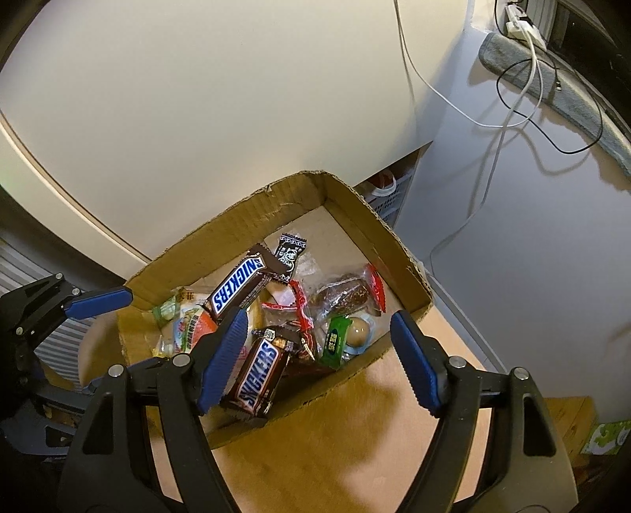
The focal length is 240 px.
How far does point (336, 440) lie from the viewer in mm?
172

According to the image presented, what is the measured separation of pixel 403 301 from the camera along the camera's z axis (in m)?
0.215

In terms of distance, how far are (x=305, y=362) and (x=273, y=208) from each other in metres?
0.149

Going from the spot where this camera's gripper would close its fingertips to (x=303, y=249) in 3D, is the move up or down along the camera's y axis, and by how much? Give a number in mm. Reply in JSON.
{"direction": "up", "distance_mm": 38}

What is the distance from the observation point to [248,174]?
0.914 ft

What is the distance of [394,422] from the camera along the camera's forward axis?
0.175m

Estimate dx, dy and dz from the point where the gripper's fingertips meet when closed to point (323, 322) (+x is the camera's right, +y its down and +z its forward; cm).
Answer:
(0.5, 2.3, 6.4)

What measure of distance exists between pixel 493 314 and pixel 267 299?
2.437 ft

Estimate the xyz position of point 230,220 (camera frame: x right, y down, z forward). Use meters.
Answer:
(-0.082, -0.029, 0.221)

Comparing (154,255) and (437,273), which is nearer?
(154,255)

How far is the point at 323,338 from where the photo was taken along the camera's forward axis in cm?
19.6

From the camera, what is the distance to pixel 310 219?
0.873 ft

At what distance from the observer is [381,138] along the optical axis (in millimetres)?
384

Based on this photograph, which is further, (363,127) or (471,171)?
(471,171)

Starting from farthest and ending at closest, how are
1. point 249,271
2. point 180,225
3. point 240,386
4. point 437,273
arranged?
point 437,273, point 180,225, point 249,271, point 240,386

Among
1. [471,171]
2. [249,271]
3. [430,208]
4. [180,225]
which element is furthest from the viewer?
[430,208]

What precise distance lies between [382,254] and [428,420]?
171mm

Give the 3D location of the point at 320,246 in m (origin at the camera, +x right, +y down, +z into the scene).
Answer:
(0.004, -0.004, 0.252)

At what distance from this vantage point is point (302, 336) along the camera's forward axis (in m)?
0.182

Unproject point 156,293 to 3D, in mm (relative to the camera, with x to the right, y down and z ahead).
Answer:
(-173, 47, 221)

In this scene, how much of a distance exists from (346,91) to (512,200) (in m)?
0.422

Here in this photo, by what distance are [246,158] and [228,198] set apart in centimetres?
5.9

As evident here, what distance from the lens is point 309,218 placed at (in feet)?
0.876

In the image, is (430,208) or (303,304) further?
(430,208)

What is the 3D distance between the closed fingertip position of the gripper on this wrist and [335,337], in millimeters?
76

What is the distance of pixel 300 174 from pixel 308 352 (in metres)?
0.160

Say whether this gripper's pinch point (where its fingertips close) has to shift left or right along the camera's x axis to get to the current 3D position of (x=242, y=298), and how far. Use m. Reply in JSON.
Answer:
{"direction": "left", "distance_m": 0.057}
